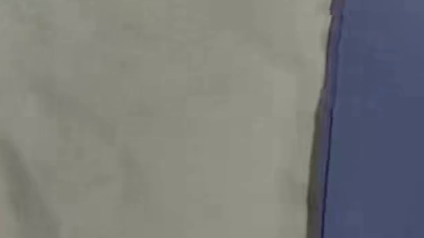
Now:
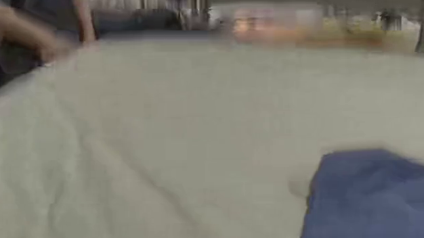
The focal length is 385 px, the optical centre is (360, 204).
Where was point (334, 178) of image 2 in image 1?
out of view
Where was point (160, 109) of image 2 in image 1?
out of view
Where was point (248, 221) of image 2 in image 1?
out of view
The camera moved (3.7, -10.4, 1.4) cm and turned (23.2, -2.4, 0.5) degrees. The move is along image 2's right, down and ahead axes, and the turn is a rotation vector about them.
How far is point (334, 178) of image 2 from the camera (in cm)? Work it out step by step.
In image 1: out of view, so can't triangulate
Estimated depth ~ 37.0 cm
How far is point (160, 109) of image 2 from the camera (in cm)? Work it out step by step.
In image 1: out of view, so can't triangulate
Estimated depth ~ 50.0 cm
